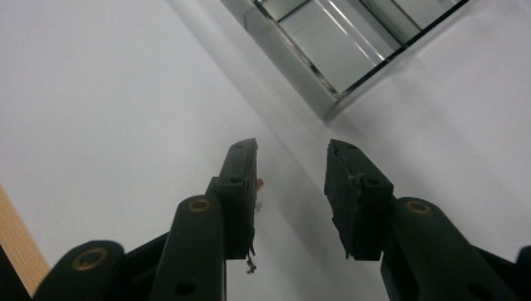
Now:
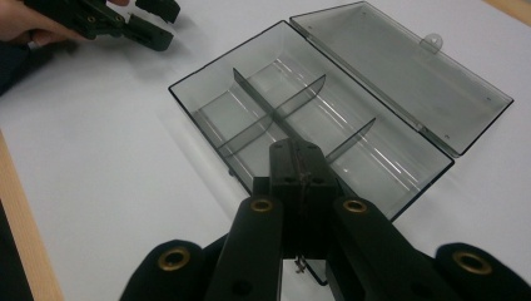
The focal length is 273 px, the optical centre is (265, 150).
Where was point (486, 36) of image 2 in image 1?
out of view
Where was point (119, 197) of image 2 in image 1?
[44, 19]
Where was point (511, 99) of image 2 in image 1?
out of view
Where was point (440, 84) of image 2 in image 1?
out of view
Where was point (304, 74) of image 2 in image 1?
out of view
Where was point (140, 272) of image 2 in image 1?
on the gripper
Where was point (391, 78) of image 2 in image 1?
out of view
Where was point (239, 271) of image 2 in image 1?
on the gripper
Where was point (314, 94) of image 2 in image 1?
out of view
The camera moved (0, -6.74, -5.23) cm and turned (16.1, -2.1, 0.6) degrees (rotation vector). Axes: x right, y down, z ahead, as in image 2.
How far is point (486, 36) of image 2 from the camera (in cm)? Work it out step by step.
Same point in image 1: out of view, so can't triangulate
Estimated depth ≈ 28.8 cm
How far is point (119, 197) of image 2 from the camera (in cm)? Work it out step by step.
Same point in image 1: (44, 19)
Lens distortion: small
Corrected for the turn = (44, 19) rotated by (-16.1, 2.1, -0.6) degrees = (77, 108)
Shift in y = 108 - 197 = -89 px
Pixels from centre = 108 - 150 = -42 px
Depth = (focal length × move down - pixels from centre × move ahead) / shift = (273 × (-6.74) - (-42) × (-5.23)) / (-89) = (-1840.02 - 219.66) / (-89) = -2059.68 / (-89) = 23.1 cm
